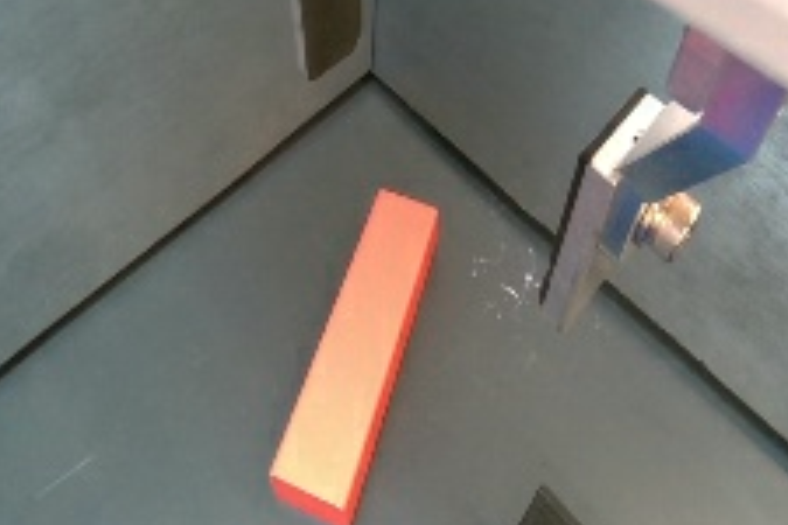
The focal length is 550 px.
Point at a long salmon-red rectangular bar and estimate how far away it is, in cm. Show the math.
Location: (355, 355)
Opposite edges: (319, 345), (395, 370)
Span in the image = √((395 − 319)² + (370 − 345)²) = 80 px
Real span ≈ 4.2 cm
Depth = focal length × real span ÷ span in the image = 550 × 4.2 ÷ 80 = 28.9 cm
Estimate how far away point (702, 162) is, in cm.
9.2
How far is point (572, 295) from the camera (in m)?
0.121
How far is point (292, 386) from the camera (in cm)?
31.3
